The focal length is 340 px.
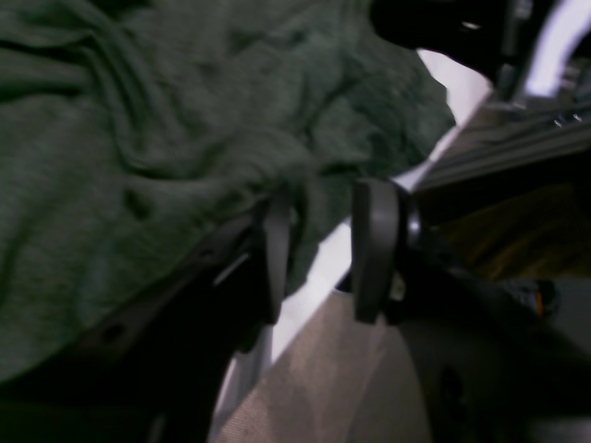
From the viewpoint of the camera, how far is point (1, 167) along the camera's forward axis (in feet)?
0.459

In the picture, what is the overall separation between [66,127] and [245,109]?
8.5 centimetres

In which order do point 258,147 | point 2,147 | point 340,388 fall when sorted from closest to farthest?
point 2,147 < point 258,147 < point 340,388

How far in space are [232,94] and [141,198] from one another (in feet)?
0.252

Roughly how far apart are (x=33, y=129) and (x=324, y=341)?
1.024 metres

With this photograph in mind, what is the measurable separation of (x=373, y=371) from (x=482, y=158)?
2.744ft

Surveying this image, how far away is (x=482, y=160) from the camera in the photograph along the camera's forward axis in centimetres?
67.9

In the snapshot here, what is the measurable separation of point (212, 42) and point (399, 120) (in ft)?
0.481

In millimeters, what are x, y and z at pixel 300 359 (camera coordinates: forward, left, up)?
(1007, -18, -417)

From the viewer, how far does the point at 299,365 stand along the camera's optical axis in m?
1.003

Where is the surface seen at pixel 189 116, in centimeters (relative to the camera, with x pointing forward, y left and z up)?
(17.8, 5.3, 5.4)

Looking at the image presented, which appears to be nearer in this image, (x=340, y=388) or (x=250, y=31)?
(x=250, y=31)

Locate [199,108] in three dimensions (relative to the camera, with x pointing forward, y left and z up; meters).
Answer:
(0.181, 0.049, 0.059)

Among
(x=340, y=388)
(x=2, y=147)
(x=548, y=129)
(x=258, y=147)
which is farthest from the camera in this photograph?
(x=340, y=388)

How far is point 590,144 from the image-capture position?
0.540 metres

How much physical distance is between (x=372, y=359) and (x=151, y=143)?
117.9cm

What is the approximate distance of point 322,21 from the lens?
230 millimetres

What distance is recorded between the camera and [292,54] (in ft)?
0.713

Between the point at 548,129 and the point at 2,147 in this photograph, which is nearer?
the point at 2,147

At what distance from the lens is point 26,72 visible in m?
0.147

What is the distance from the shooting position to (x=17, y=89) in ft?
0.485

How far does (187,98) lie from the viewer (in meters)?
0.179

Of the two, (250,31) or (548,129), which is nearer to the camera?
(250,31)
